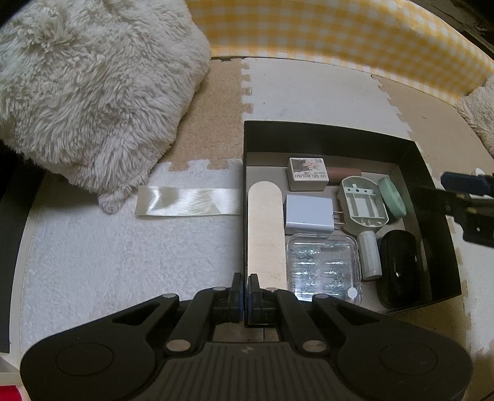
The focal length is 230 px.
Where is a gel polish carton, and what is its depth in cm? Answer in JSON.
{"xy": [307, 177], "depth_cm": 22.6}
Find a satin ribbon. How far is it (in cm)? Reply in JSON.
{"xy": [188, 202], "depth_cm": 23.5}
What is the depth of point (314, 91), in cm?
33.2
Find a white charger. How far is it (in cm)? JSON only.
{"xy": [309, 214], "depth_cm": 20.7}
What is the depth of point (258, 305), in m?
0.100
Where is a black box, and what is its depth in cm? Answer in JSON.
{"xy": [309, 133], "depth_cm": 20.9}
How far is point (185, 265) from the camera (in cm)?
21.1
